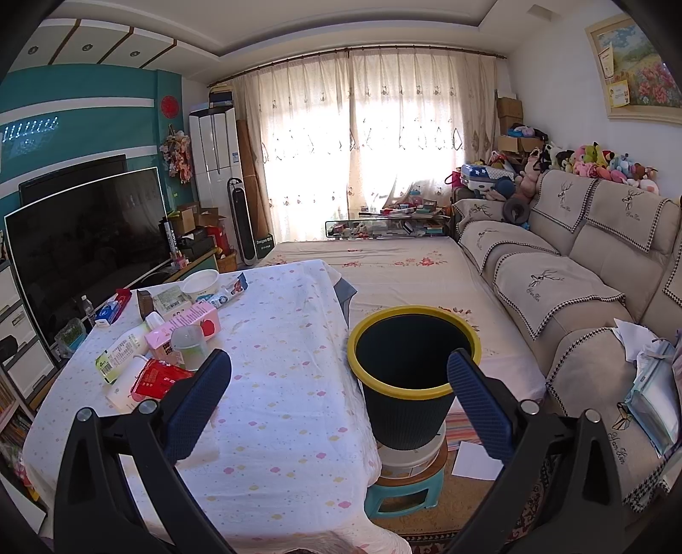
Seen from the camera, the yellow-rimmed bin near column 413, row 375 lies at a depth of 21.6 inches.
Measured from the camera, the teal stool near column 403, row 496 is 19.9 inches away.
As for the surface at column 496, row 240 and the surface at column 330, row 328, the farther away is the surface at column 496, row 240.
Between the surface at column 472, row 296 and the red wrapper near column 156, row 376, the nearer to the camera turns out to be the red wrapper near column 156, row 376.
